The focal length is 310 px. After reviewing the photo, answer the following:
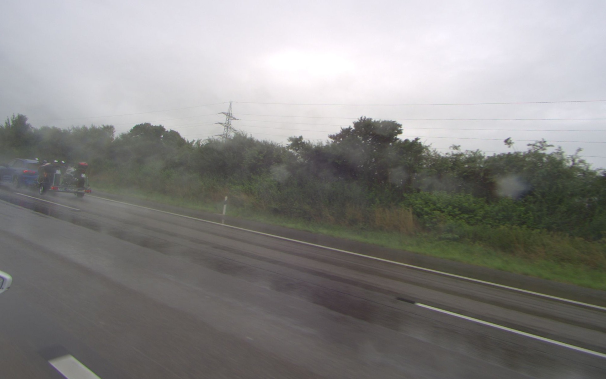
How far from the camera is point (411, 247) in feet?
45.4

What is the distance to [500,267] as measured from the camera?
1131 centimetres

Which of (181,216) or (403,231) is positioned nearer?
(181,216)

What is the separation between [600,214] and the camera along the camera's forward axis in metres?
14.5

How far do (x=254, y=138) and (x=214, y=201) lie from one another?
259 inches

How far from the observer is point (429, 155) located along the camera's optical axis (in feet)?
64.3

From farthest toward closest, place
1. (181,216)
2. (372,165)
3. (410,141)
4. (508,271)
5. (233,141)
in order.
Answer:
(233,141) → (372,165) → (410,141) → (181,216) → (508,271)

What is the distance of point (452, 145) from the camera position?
17.9 meters

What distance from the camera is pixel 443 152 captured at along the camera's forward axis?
19.2 m

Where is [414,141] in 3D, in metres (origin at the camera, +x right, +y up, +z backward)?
(6.76, 3.34, -19.06)

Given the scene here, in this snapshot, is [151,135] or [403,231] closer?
[403,231]

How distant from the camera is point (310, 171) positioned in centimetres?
2349

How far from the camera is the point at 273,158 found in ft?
84.6

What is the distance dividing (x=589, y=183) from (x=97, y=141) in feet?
151

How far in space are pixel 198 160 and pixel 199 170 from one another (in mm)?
1079

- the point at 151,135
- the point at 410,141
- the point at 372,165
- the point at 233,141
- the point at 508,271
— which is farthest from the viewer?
the point at 151,135

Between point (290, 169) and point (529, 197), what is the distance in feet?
50.6

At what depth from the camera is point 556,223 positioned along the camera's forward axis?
1418cm

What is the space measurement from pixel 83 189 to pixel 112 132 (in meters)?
27.7

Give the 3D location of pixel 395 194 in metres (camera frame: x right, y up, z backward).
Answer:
(5.65, 0.24, -19.31)

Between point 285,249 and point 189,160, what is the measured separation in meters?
21.7

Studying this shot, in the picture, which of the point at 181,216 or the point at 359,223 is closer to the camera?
the point at 181,216

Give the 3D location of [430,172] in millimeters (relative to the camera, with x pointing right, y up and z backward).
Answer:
(7497, 1475, -18543)
